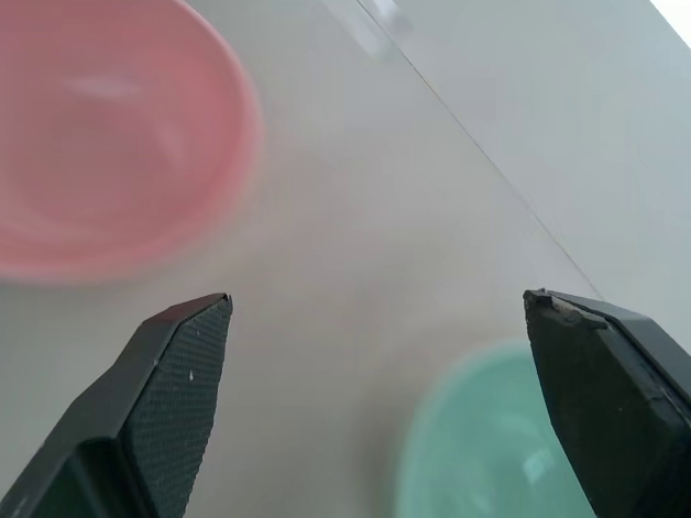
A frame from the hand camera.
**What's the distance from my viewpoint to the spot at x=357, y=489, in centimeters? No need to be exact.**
19 cm

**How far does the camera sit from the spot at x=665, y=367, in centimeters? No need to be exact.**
6 cm

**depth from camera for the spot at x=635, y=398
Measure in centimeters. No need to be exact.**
6 cm

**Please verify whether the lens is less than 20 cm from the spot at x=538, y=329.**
Yep

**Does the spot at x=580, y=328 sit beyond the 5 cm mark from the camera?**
Yep

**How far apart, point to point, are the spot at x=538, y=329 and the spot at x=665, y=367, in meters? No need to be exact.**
0.03 m

